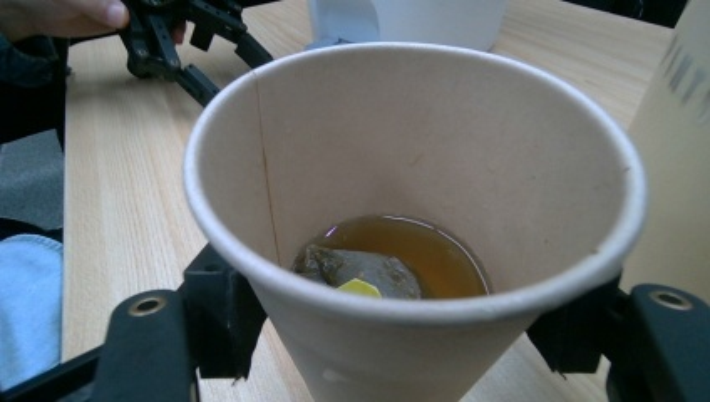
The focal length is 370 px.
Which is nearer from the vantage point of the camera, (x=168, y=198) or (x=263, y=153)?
(x=263, y=153)

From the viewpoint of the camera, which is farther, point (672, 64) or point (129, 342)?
point (672, 64)

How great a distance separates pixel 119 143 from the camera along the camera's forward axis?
0.944 feet

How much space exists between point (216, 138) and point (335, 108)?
0.04 meters

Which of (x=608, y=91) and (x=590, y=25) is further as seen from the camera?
(x=590, y=25)

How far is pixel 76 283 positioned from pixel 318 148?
0.17 meters

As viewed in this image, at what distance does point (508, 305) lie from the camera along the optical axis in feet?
0.14

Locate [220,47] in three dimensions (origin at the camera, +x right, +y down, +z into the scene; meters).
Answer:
(-0.157, -0.179, 0.424)

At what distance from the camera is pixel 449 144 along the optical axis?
4.13 inches

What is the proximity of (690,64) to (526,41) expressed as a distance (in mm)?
314

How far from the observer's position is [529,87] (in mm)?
82

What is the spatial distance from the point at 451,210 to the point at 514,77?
0.159 ft

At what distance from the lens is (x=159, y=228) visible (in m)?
0.22

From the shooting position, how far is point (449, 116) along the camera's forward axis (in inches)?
3.86

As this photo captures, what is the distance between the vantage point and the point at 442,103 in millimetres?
97

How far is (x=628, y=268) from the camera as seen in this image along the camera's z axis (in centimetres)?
15.2

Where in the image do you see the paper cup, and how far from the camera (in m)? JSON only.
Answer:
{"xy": [414, 218], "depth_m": 0.133}

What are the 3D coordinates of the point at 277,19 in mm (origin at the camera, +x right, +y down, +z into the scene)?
(-104, -245, 490)

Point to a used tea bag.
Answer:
(355, 272)
